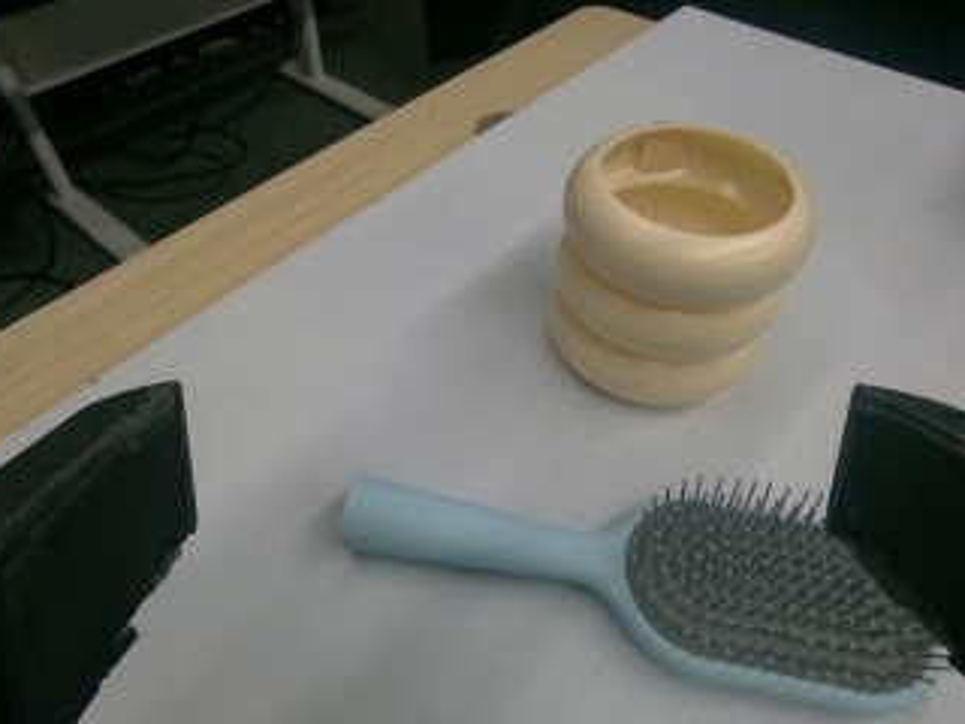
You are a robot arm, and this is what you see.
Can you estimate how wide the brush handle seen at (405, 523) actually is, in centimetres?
Just about 2.3 centimetres.
